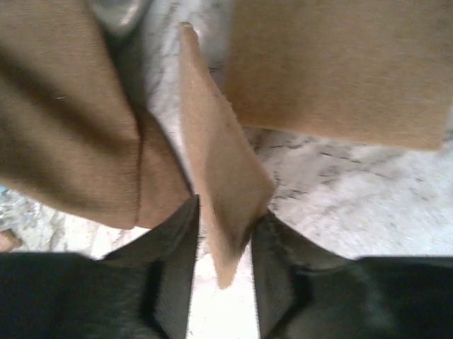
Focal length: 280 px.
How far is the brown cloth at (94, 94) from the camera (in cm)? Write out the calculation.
Actual size: about 15.8 cm
Edge pixels: (94, 20), (94, 219)
Size in the image = 219 - 20 = 199 px
Depth = focal length * actual size / size in the image = 280 * 15.8 / 199 = 22.2 cm
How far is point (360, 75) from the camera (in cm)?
16.9
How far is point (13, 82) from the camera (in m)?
0.207
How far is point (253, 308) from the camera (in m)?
0.243
